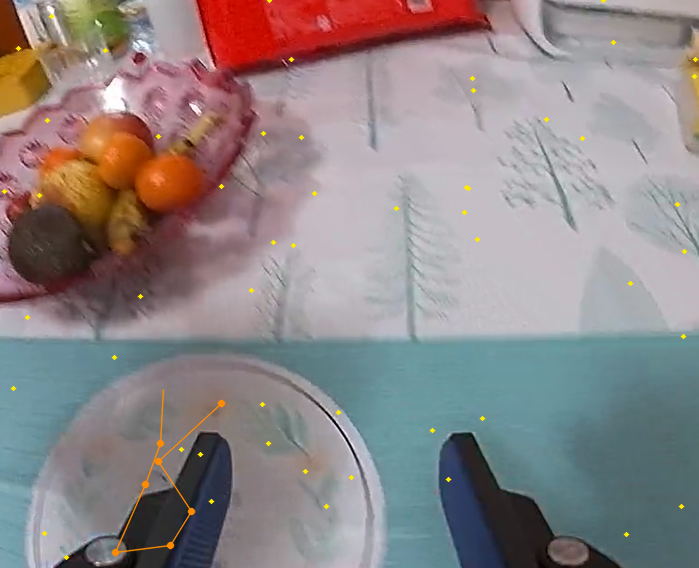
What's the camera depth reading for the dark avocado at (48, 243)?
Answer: About 305 mm.
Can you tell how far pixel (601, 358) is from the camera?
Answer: About 289 mm.
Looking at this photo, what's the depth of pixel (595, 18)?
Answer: 457 mm.
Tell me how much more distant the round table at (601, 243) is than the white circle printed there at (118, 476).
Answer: Roughly 66 mm.
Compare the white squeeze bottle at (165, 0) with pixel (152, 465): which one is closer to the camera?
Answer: Pretty sure it's pixel (152, 465).
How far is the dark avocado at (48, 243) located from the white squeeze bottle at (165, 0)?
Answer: 394 mm
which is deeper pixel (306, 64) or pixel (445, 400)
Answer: It's pixel (306, 64).
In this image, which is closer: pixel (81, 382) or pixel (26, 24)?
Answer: Pixel (81, 382), it seems.
